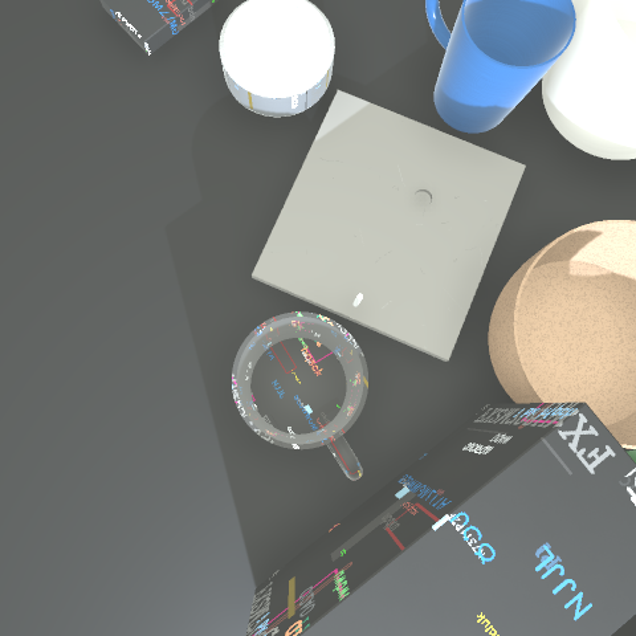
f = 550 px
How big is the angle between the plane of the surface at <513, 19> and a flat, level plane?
about 86 deg
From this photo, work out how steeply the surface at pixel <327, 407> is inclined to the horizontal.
about 0 deg
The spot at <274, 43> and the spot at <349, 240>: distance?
about 15.3cm
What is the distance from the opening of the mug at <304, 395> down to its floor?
about 8.6cm
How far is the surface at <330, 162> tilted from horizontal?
about 0 deg
